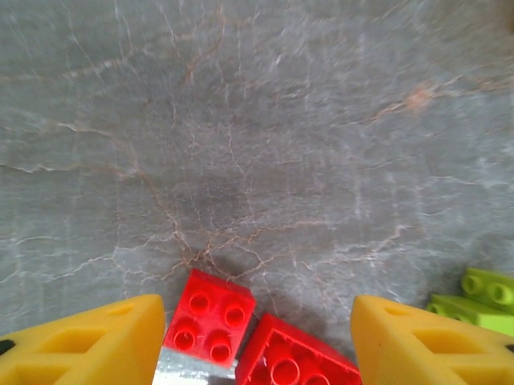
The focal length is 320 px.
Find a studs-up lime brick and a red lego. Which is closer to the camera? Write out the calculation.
Studs-up lime brick: pixel (487, 288), depth ≈ 15.6 cm
Red lego: pixel (213, 312), depth ≈ 13.5 cm
Compare the depths: 13.5 < 15.6
Closer: red lego
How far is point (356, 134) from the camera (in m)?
0.168
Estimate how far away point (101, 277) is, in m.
0.148
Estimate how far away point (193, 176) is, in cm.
15.6
